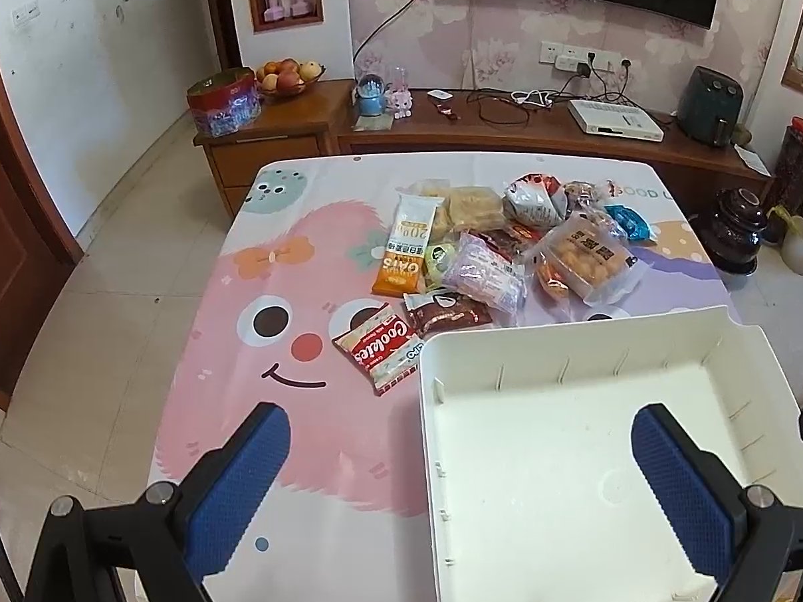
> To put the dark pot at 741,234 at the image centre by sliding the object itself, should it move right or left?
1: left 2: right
1: left
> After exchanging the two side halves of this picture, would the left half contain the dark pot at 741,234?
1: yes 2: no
1: yes
